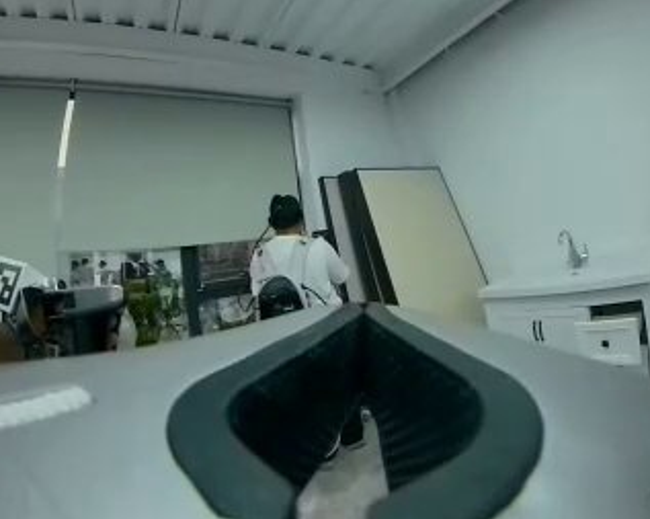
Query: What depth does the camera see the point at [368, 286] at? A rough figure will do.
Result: 2.3 metres
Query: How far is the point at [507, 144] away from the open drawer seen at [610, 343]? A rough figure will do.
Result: 1.5 metres
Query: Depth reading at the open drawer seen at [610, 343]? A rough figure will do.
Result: 1.1 metres
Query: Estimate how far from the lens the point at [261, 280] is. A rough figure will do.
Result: 1.8 metres
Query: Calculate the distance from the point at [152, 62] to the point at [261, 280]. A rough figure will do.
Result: 1.8 metres
